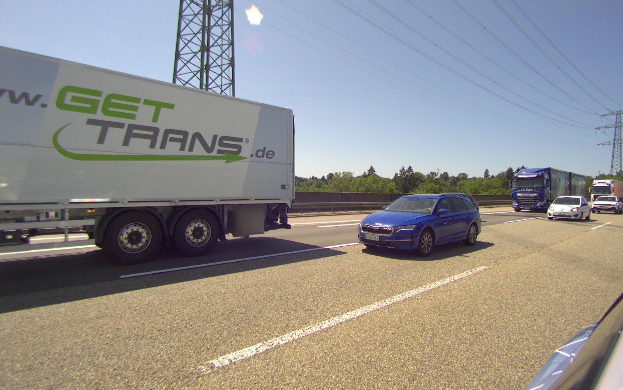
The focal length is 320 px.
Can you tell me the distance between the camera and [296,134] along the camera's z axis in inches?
350

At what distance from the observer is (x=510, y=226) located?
583 inches

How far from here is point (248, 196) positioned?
26.2 feet

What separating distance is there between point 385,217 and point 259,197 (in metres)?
3.21

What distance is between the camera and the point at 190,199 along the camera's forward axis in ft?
23.1

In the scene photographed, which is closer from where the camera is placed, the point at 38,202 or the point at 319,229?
the point at 38,202

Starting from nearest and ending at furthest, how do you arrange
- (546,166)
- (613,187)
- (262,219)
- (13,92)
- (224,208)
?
(13,92) < (224,208) < (262,219) < (546,166) < (613,187)

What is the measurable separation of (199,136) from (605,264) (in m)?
9.16

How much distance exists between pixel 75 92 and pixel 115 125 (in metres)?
0.79

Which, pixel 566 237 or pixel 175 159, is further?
pixel 566 237

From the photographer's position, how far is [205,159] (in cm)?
731

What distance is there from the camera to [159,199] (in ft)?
21.8

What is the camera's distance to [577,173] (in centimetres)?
3465

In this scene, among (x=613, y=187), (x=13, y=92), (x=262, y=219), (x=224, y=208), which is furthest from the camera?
(x=613, y=187)

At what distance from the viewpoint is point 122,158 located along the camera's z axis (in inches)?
244

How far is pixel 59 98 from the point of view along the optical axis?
18.2ft

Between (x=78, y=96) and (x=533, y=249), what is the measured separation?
11.0 metres

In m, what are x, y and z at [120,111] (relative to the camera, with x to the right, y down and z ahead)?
(-3.57, -1.46, 6.16)

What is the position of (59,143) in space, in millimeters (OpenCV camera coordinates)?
(-4277, -790, 5551)

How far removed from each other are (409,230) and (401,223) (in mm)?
242

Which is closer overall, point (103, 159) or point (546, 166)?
point (103, 159)

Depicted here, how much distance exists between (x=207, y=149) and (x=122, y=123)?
68.3 inches

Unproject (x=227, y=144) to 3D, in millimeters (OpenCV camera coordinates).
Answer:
(-1894, -1075, 7644)
